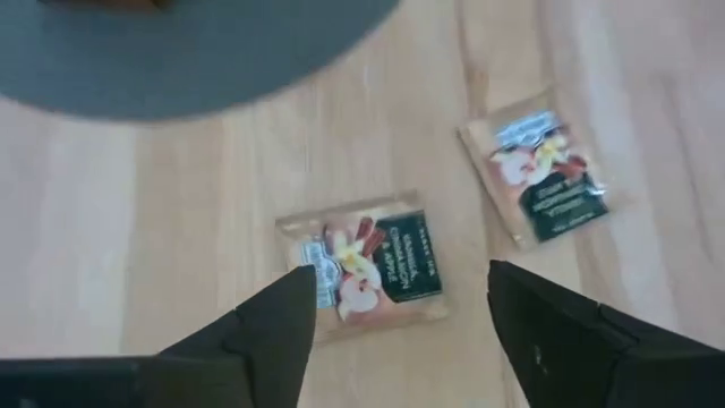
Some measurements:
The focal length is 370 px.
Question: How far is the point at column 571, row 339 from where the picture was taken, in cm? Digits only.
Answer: 6.8

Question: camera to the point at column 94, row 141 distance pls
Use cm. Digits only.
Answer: 20.5

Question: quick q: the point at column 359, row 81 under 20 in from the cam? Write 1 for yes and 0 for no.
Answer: 1

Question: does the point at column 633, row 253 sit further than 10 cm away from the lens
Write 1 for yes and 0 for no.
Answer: 1

